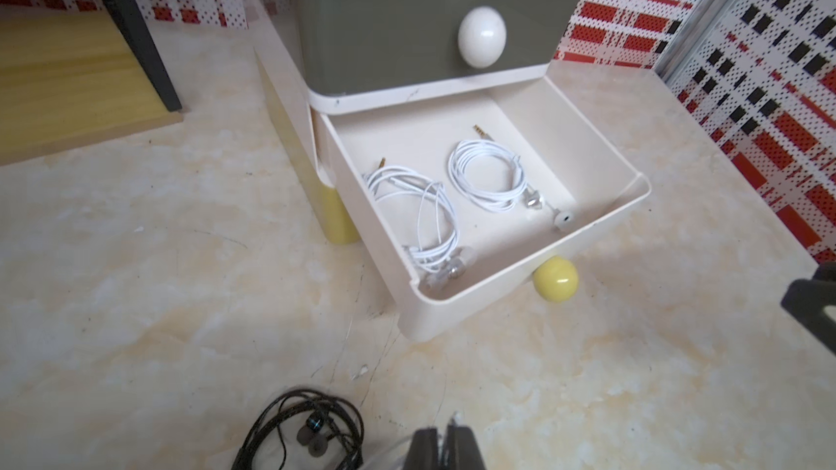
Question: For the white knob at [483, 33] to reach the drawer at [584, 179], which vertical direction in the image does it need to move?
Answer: Down.

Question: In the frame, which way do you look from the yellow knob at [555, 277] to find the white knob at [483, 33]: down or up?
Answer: Up.

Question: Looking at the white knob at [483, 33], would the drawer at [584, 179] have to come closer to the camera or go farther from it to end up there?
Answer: Closer.

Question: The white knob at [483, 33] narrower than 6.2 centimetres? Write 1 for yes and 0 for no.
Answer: 1

